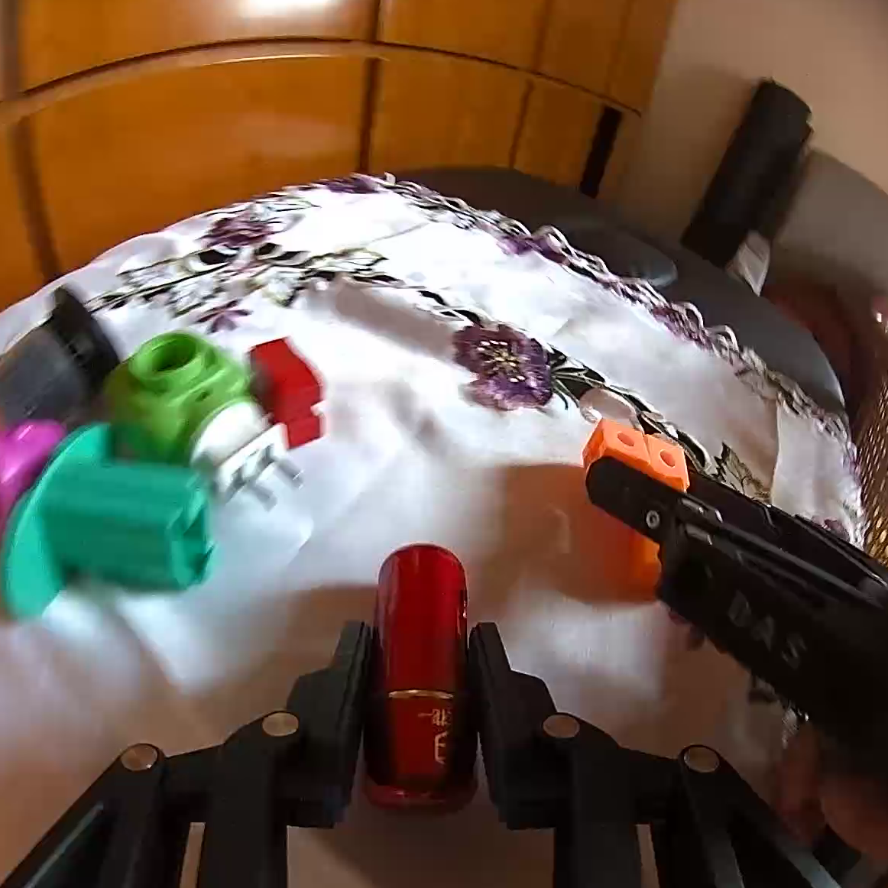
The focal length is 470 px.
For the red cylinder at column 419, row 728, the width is 21 mm.
